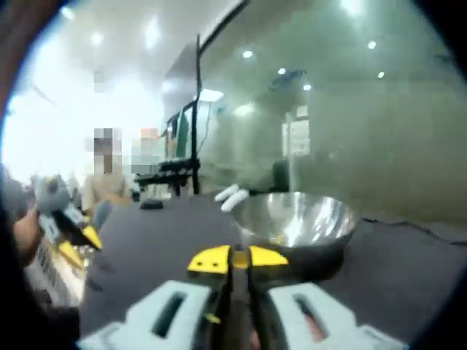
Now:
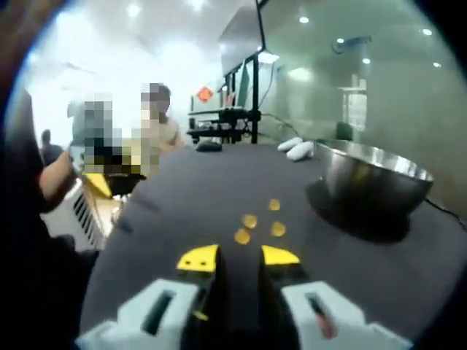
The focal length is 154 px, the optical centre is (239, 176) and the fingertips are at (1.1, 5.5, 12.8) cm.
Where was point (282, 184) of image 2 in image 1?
[221, 236]
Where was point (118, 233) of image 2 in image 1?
[90, 292]
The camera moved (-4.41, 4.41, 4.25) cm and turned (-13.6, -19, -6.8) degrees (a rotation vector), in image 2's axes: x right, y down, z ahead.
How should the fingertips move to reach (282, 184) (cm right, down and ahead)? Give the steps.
In image 1: (221, 236)
Lens distortion: too large to triangulate
Depth ≈ 27.7 cm
Right of the camera ≈ 8.0 cm
Down from the camera ≈ 1.6 cm
From the fingertips = (right, down, depth) - fingertips = (8.0, 1.6, 27.7) - (1.1, 5.5, 12.8) = (6.9, -3.9, 14.9) cm
Is that point where the fingertips would close? no
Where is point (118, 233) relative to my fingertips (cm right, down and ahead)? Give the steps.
In image 1: (90, 292)
Lens distortion: too large to triangulate
Depth ≈ 13.3 cm
Right of the camera ≈ -14.7 cm
Down from the camera ≈ 7.0 cm
From the fingertips = (right, down, depth) - fingertips = (-14.7, 7.0, 13.3) - (1.1, 5.5, 12.8) = (-15.8, 1.5, 0.5) cm
Is that point where the fingertips would close? no
